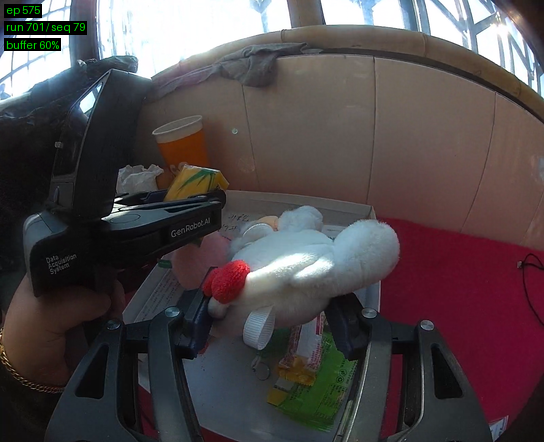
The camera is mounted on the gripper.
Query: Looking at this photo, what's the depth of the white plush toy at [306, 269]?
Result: 8.2 cm
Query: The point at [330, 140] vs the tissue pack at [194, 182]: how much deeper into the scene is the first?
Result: 9.5 cm
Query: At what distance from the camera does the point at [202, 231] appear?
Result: 12.4 cm
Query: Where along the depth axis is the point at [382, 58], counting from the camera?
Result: 17.7 cm
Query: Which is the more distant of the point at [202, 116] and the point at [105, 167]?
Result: the point at [202, 116]
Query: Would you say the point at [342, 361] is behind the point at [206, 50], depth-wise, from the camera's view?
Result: no
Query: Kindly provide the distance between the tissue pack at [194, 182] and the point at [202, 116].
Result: 22.2 cm
